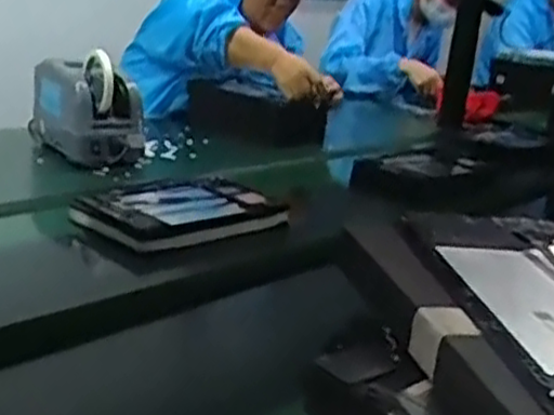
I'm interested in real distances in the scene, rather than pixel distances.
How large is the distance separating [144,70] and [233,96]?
20.8 cm

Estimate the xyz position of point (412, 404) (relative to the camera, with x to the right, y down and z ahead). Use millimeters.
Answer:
(52, 76, 304)

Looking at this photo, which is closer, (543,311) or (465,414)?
(465,414)

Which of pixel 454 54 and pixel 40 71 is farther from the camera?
pixel 454 54

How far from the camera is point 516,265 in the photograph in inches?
15.15

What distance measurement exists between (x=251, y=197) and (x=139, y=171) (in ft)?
0.829

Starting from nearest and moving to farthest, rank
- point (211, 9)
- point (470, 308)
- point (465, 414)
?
1. point (465, 414)
2. point (470, 308)
3. point (211, 9)

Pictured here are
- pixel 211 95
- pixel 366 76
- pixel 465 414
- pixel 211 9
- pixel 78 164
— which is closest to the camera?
pixel 465 414

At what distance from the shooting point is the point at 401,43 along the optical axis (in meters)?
2.426

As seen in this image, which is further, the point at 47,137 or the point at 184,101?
the point at 184,101

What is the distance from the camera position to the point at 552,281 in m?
0.371

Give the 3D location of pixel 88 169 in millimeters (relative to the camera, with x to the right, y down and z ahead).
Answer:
(-284, -58, 1189)

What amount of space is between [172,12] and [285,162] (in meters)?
0.368

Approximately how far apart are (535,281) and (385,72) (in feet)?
6.055

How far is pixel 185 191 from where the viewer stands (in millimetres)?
1078

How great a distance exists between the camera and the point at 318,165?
151.1 cm

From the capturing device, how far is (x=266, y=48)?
4.851 ft

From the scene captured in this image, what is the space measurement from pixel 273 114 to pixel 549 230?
117.0cm

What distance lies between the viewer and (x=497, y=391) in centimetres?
27.2

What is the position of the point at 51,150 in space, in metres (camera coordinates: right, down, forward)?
(-0.350, -0.088, 1.226)

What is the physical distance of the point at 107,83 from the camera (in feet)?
3.956

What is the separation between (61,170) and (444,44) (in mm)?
1571

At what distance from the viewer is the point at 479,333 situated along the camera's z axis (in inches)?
12.29
